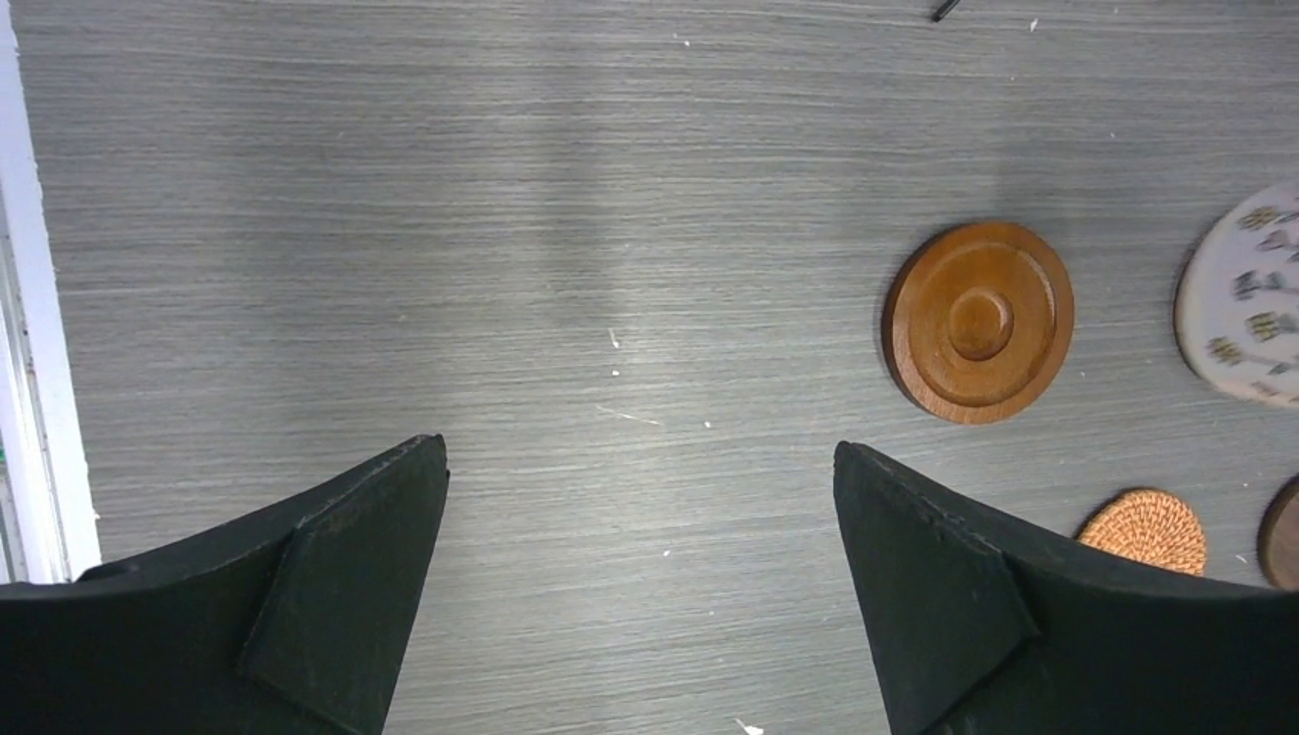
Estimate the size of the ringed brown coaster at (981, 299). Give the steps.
Actual size ≈ 10.7 cm
Edge pixels: (978, 224), (978, 423)
Apparent size = 423 - 224 = 199 px
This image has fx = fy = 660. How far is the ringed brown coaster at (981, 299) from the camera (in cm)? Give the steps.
Depth = focal length * actual size / apparent size = 660 * 10.7 / 199 = 35.5 cm
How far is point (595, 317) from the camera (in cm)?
32.8
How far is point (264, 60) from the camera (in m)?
0.28
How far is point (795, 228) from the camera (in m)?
0.34
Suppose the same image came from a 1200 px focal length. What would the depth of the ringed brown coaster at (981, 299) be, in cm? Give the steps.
Depth = focal length * actual size / apparent size = 1200 * 10.7 / 199 = 64.5 cm
